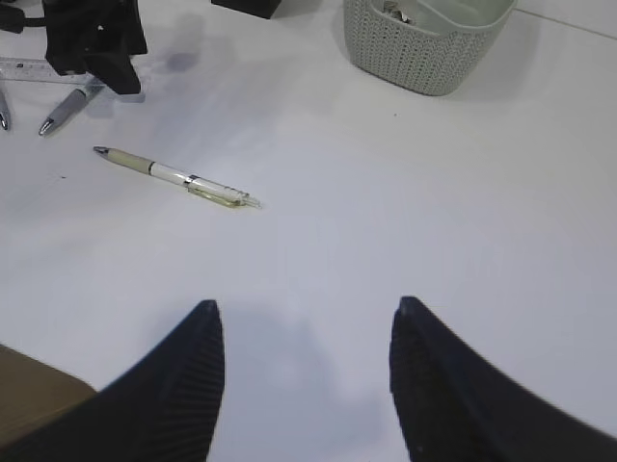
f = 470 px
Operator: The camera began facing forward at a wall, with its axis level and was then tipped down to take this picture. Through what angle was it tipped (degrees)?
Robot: 58 degrees.
